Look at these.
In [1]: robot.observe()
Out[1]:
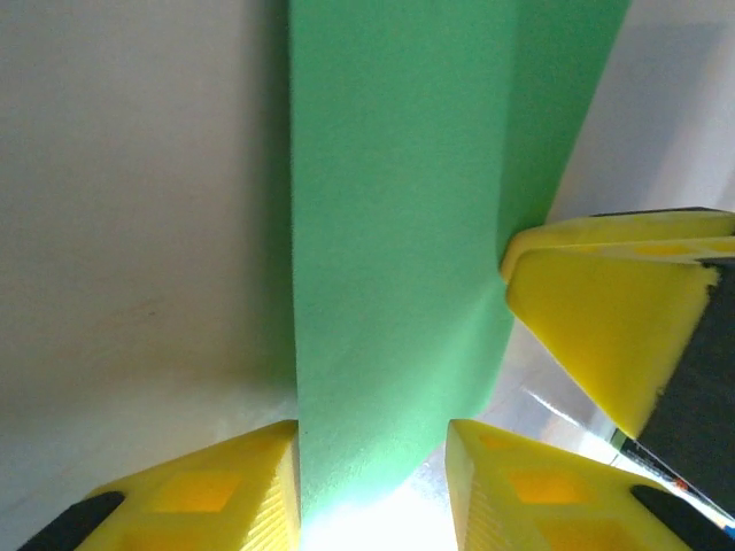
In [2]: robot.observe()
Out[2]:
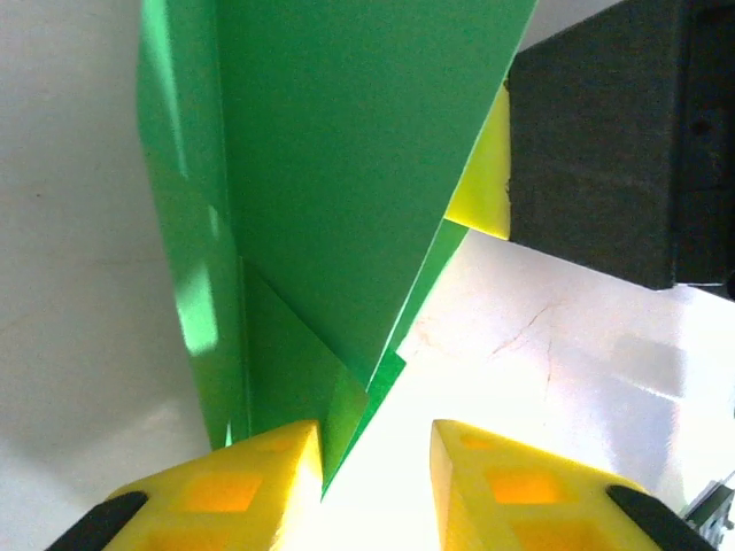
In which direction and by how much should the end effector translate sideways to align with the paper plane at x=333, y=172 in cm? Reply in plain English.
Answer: The lateral move that lines the hand up with the paper plane at x=333, y=172 is 0.8cm to the left.
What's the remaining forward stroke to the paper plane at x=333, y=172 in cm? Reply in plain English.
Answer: The fingertips would draw even with the paper plane at x=333, y=172 after a forward move of 1.0cm.
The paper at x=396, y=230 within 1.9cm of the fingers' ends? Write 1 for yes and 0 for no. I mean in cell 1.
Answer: 0
